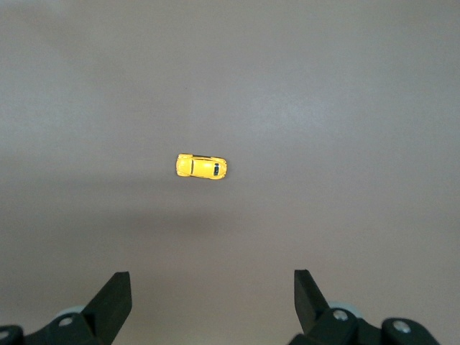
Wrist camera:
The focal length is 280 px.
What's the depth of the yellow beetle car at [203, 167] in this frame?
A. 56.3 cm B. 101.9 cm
A
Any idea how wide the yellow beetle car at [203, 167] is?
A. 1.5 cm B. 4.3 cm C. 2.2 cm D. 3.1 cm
B
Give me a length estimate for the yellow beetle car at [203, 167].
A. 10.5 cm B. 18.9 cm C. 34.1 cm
A
